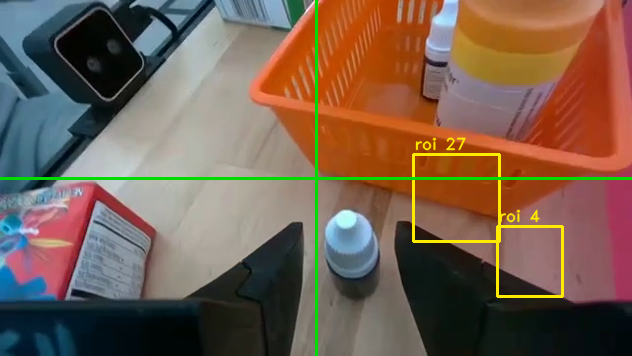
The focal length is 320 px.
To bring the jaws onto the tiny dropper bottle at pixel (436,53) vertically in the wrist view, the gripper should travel 59 millimeters up.
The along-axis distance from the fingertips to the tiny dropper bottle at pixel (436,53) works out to 69 millimeters.
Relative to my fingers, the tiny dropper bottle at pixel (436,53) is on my right.
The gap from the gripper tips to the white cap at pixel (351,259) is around 16 millimeters.
